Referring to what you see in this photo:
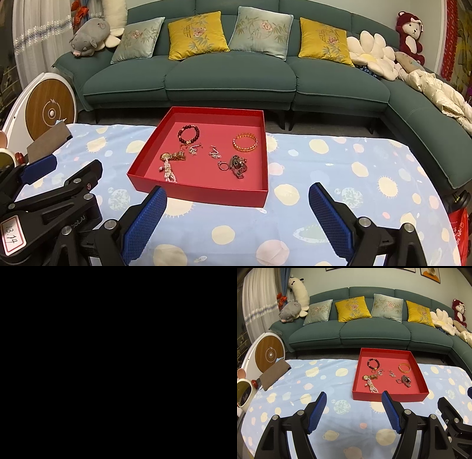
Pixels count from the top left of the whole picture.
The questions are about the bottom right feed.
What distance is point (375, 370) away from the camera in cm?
38.4

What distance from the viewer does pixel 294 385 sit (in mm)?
339

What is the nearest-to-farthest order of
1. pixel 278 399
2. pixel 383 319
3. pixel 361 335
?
pixel 278 399 → pixel 361 335 → pixel 383 319

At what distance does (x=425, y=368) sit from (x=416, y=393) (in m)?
0.225

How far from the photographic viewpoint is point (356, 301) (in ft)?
3.623

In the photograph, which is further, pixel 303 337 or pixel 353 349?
pixel 353 349

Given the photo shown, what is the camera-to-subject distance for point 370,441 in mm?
179

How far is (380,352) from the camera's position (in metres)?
0.432

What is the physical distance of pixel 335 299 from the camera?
1.245 metres

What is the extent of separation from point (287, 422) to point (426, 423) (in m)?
0.125

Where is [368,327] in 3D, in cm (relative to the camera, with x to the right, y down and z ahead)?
(13.9, -35.0, 88.5)

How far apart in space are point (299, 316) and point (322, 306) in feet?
1.308

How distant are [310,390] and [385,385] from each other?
274 millimetres

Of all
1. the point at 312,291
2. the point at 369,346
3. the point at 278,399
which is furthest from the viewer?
the point at 312,291

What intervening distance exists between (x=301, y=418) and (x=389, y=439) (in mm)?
230

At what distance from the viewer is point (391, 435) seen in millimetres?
182

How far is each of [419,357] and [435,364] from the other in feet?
0.848

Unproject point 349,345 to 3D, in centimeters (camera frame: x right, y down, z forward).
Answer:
(-5.2, -18.6, 97.3)

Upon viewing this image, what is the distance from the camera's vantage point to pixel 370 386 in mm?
309

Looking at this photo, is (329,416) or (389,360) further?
(389,360)

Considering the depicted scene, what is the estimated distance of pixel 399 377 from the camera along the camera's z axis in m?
0.342

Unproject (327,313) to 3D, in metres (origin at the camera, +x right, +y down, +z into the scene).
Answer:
(-0.363, -0.689, 1.149)
